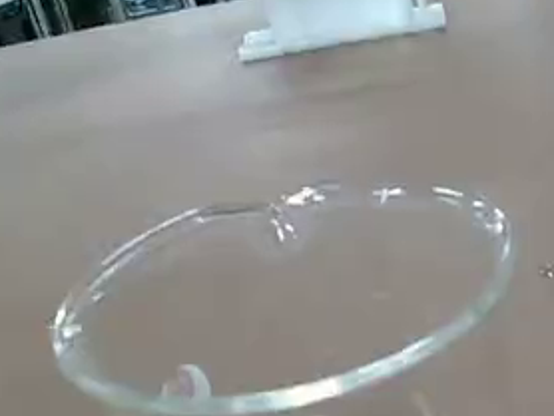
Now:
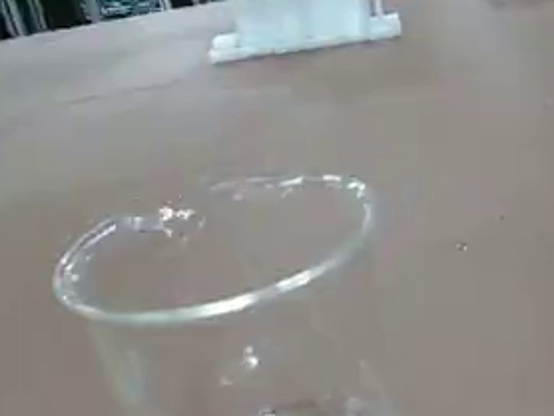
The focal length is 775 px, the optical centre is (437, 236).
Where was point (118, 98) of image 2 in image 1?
[145, 100]
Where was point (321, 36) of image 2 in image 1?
[360, 29]
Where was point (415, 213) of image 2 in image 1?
hidden
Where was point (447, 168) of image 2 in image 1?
[523, 173]
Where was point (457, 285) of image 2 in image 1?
out of view
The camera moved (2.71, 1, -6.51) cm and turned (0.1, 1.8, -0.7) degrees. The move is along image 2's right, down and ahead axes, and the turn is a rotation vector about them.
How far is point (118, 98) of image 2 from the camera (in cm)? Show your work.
In image 1: (145, 100)
Lens distortion: small
With the camera's turn undone = (145, 100) rotated by (-0.1, -1.8, 0.7) degrees = (119, 96)
Disparity in y = 96 - 98 = -2 px, too small to triangulate
Depth by eye ≈ 79.7 cm
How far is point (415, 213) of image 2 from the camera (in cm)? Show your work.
In image 1: hidden, so can't triangulate
Depth by eye ≈ 42.6 cm
